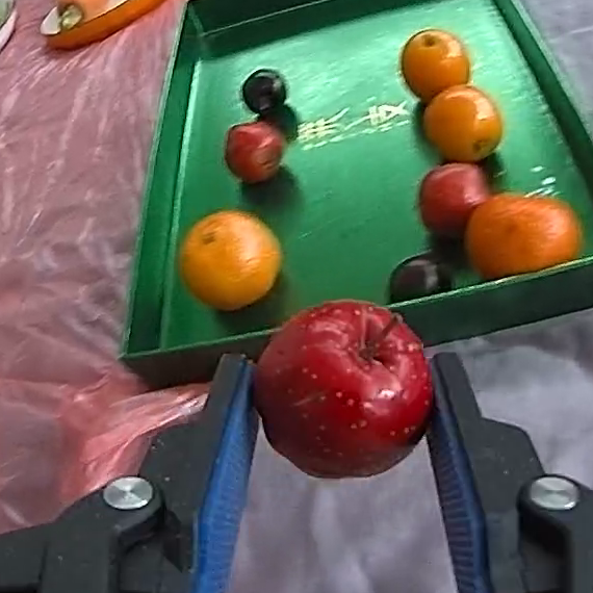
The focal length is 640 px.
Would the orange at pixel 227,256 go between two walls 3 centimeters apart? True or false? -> False
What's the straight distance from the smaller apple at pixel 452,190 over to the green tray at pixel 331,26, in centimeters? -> Around 20.9 centimeters
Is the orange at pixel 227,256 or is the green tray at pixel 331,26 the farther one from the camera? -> The green tray
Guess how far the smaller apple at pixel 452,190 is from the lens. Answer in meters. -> Around 0.275 meters
